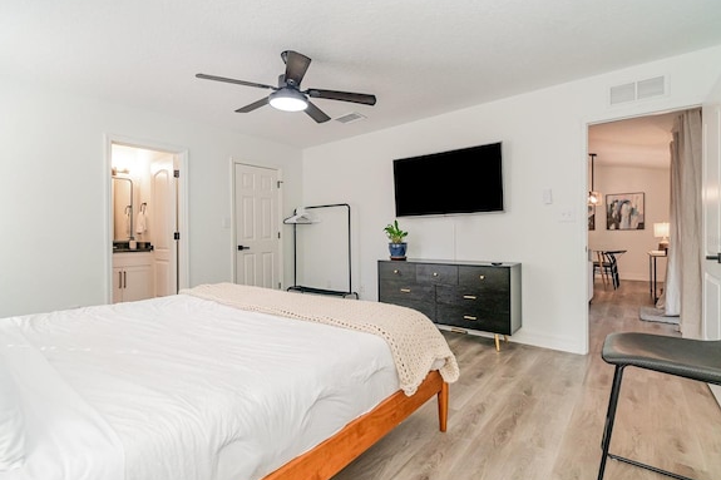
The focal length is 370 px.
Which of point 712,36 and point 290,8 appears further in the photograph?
point 712,36

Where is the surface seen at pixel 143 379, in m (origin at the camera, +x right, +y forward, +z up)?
(-0.70, 1.16, -0.45)

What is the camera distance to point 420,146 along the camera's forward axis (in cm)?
435

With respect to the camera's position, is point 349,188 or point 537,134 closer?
point 537,134

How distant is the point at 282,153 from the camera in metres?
5.26

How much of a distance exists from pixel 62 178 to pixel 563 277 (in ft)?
15.3

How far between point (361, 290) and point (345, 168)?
170cm

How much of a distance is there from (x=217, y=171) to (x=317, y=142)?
1477 mm

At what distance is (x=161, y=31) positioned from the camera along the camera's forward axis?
234cm

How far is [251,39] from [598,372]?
11.6ft

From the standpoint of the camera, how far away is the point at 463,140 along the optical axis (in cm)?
403

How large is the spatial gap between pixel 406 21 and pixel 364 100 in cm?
55

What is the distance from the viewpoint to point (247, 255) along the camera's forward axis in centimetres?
478

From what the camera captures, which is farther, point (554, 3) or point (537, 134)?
point (537, 134)

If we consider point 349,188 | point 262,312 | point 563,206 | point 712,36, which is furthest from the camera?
point 349,188

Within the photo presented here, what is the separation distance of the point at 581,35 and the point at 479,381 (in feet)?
8.27

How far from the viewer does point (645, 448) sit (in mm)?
1909

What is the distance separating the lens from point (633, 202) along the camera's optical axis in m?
7.54

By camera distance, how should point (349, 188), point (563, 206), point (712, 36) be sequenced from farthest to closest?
point (349, 188) > point (563, 206) > point (712, 36)

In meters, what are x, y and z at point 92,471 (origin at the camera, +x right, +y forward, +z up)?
(-0.58, 0.77, -0.50)

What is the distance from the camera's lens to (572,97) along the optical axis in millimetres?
3371

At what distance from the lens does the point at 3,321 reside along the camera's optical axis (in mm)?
1877

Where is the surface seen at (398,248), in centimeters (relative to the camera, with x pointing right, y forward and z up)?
(43, 425, -10)
